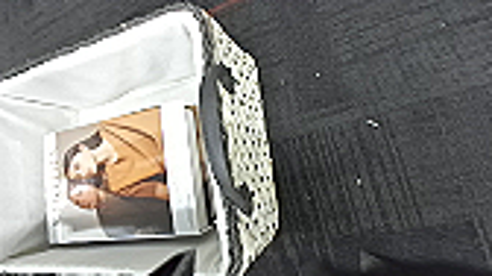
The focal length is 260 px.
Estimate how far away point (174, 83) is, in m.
0.427
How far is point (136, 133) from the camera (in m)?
0.351
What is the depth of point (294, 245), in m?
0.374
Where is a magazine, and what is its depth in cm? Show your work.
Pixel: (124, 168)
Opposite edges: (121, 115), (129, 236)
Apparent size = sqrt((129 - 121)^2 + (236 - 115)^2) = 121 px
True size ≈ 16.6 cm
Depth = focal length * true size / apparent size = 260 * 16.6 / 121 = 35.7 cm
